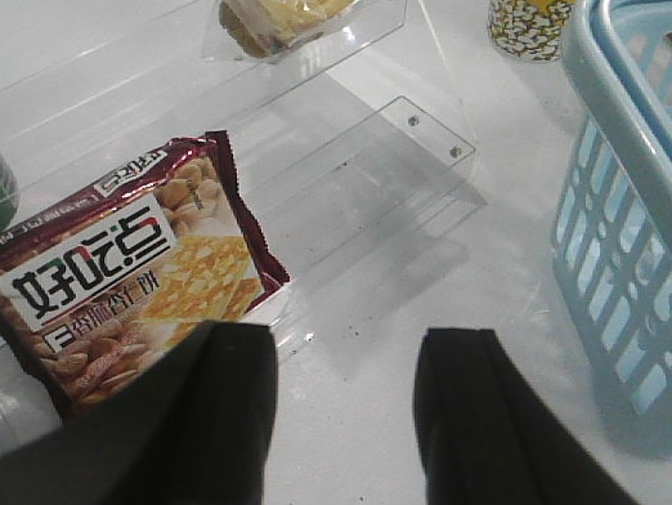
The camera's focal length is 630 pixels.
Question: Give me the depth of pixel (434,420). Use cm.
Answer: 9.7 centimeters.

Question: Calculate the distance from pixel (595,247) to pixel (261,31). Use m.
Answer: 0.227 meters.

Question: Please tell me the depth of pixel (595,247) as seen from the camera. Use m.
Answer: 0.360 meters.

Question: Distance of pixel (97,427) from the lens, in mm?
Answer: 82 millimeters.

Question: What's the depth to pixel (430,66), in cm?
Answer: 55.3 centimeters.

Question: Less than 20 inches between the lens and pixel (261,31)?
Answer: Yes.

